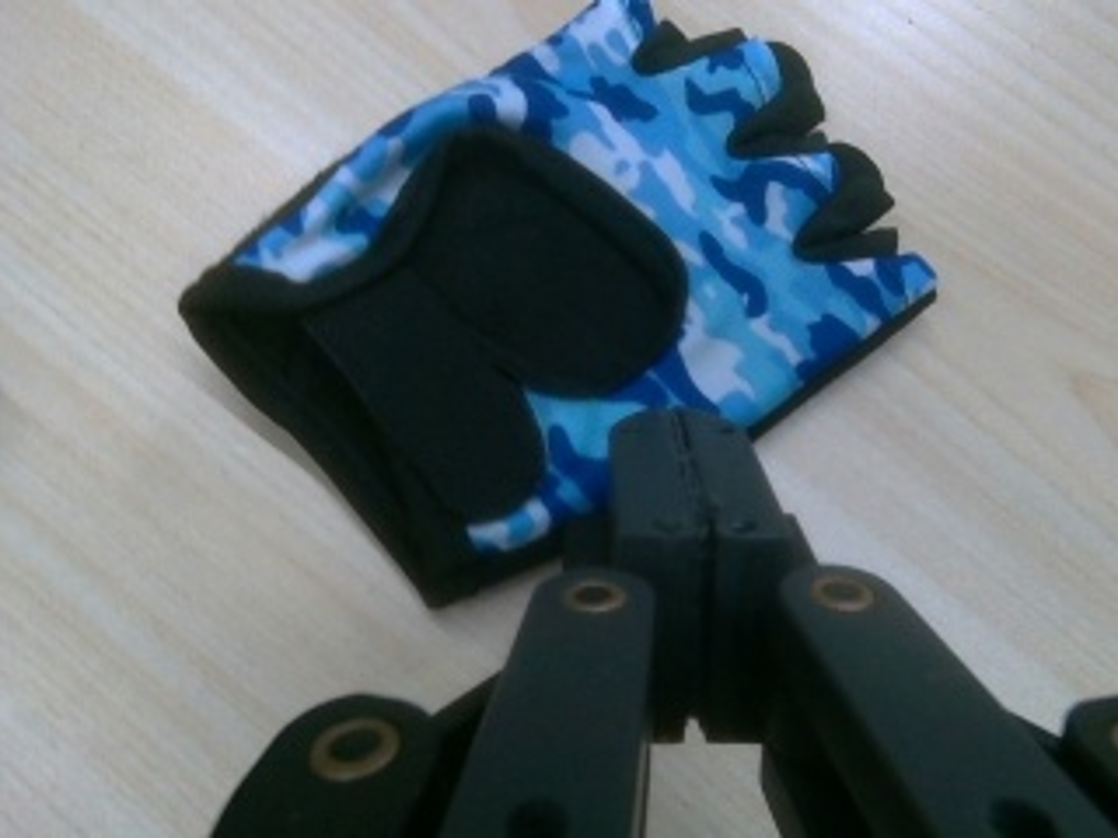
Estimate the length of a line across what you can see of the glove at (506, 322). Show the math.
Physical span ≈ 12.2 cm
Endpoints: (312, 454), (821, 109)
Apparent span = sqrt((821 - 312)^2 + (454 - 109)^2) = 615 px
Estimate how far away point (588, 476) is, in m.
0.125
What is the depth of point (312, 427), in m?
0.126
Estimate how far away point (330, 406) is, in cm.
12.3
